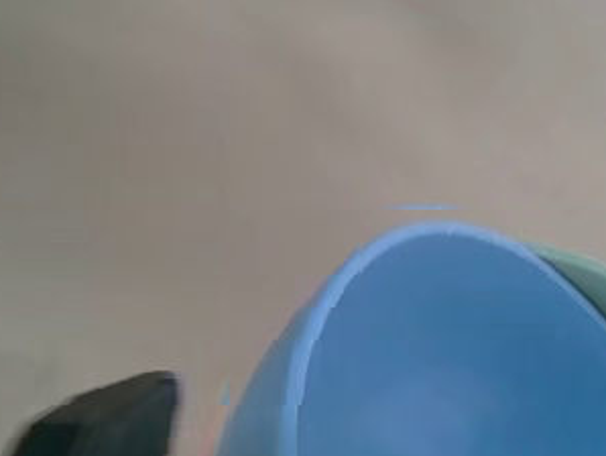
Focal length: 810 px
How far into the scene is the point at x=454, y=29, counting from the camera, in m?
about 0.383 m
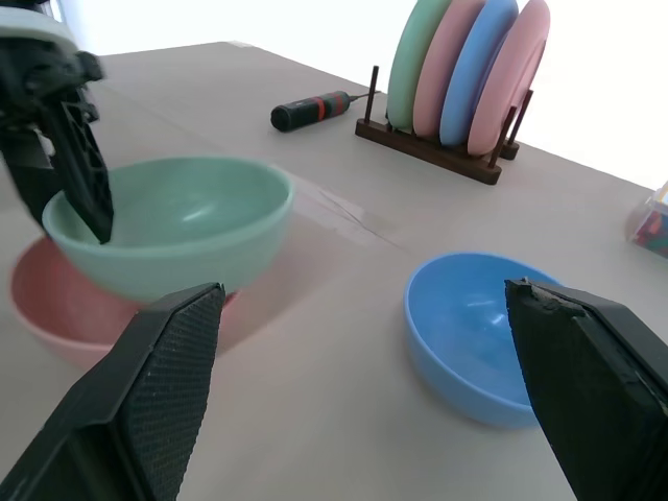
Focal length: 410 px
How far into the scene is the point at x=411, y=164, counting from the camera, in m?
about 0.533 m
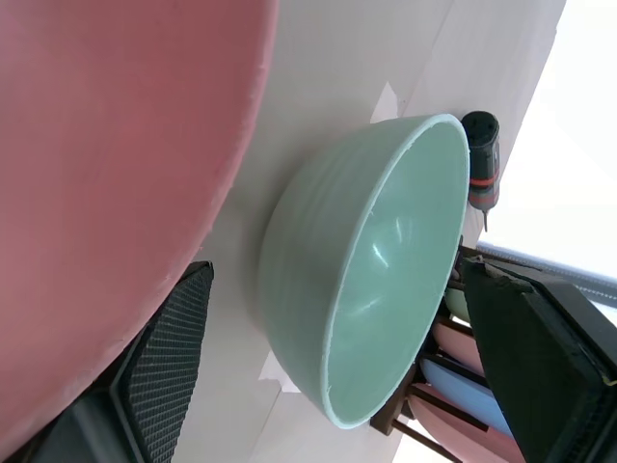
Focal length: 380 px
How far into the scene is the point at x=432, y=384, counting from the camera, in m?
about 0.359 m
